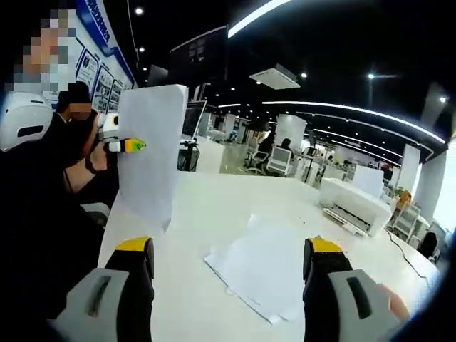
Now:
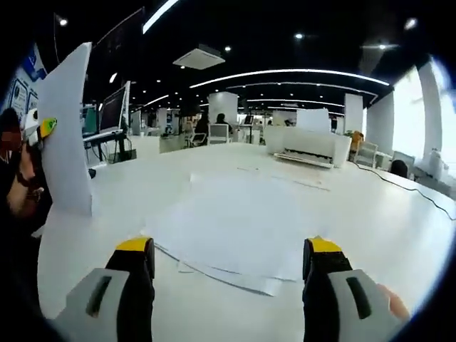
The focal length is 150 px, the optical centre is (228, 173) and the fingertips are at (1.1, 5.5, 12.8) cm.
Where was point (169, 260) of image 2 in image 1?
[222, 284]
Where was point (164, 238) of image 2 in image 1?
[222, 267]
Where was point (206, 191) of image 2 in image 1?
[261, 235]
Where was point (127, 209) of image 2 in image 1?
[196, 232]
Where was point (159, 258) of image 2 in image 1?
[215, 281]
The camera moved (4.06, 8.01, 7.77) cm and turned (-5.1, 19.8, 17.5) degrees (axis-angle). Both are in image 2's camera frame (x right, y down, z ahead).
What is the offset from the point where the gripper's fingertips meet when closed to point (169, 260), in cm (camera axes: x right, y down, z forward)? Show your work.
Match in image 1: (222, 284)
Lens distortion: too large to triangulate
Depth by eye ≈ 13.7 cm
Right of the camera ≈ -6.5 cm
Down from the camera ≈ 9.7 cm
From the fingertips = (right, down, depth) - fingertips = (-6.5, 9.7, 13.7) - (1.1, 5.5, 12.8) = (-7.6, 4.2, 0.9) cm
Between the fingers? no
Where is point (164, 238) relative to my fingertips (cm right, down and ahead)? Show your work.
Match in image 1: (222, 267)
Lens distortion: too large to triangulate
Depth by eye ≈ 17.2 cm
Right of the camera ≈ -8.3 cm
Down from the camera ≈ 8.6 cm
From the fingertips = (right, down, depth) - fingertips = (-8.3, 8.6, 17.2) - (1.1, 5.5, 12.8) = (-9.4, 3.1, 4.4) cm
Between the fingers? no
